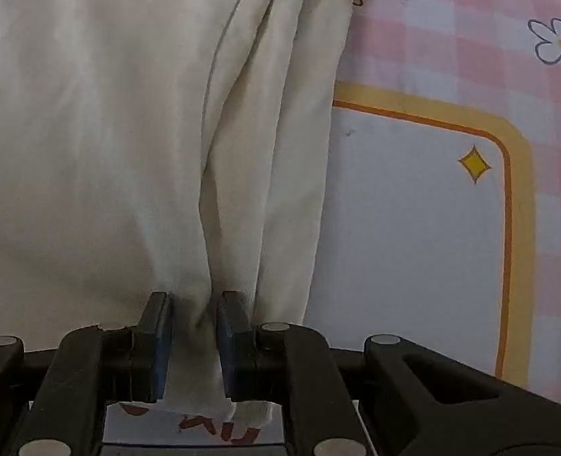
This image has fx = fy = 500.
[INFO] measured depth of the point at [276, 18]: 0.200 m
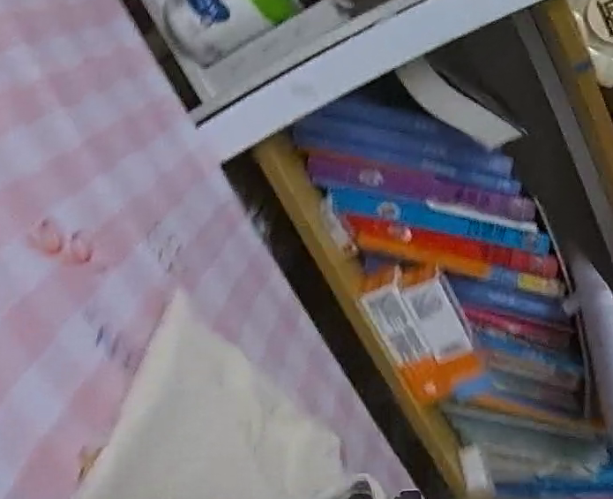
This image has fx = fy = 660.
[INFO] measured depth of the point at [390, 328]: 0.645 m
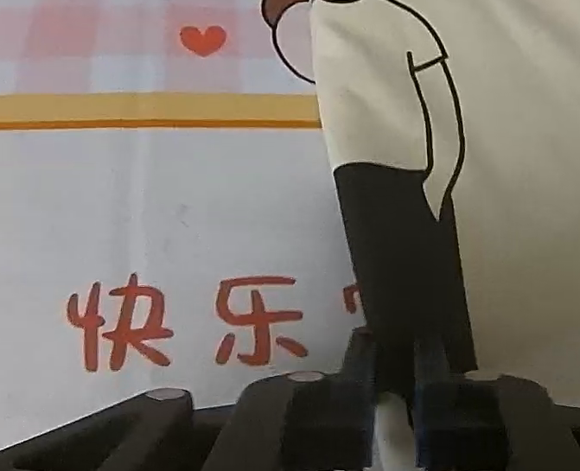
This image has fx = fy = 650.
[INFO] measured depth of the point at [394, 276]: 0.168 m
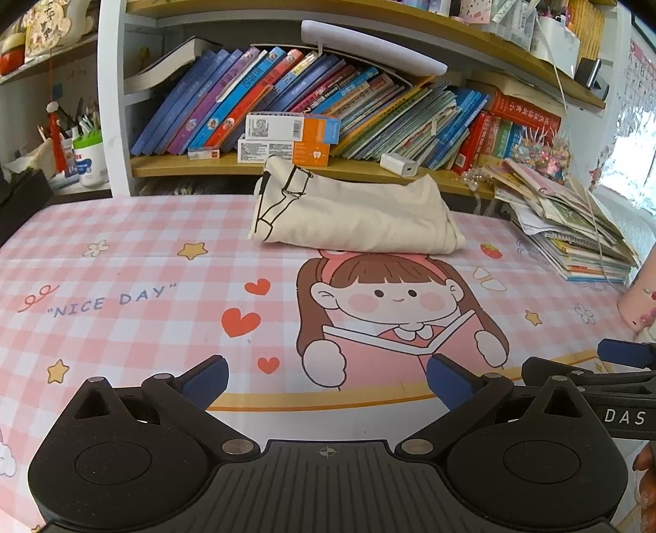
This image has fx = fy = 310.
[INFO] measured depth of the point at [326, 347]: 0.240 m
